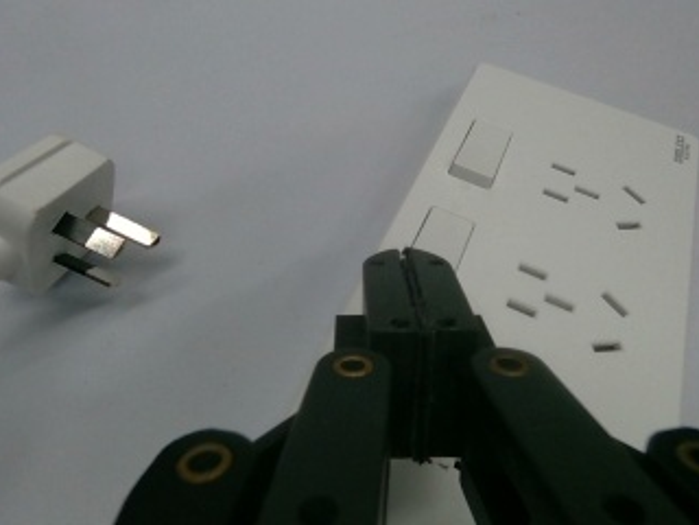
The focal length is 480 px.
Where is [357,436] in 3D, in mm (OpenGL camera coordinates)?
(1, -21, -57)

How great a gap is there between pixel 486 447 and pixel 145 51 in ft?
0.71

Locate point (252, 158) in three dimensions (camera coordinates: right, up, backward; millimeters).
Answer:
(-37, 39, -180)

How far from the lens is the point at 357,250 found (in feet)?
0.53

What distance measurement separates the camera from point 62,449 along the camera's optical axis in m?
0.12

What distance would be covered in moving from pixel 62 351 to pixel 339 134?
12.2cm

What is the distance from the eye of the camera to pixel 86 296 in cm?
14.5

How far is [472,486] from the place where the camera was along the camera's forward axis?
0.07m

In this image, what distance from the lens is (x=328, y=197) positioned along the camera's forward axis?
17.2cm

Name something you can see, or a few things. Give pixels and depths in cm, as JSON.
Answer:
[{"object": "white three-pin plug", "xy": [42, 224], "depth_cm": 11.4}]

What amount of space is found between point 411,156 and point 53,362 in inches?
5.46

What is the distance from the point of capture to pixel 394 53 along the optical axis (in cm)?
22.1

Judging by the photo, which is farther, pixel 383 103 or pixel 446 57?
pixel 446 57

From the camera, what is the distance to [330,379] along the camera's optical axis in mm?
68

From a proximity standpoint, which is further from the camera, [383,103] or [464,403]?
[383,103]

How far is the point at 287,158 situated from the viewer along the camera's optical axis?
0.593 ft

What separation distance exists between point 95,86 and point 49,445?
0.14 m
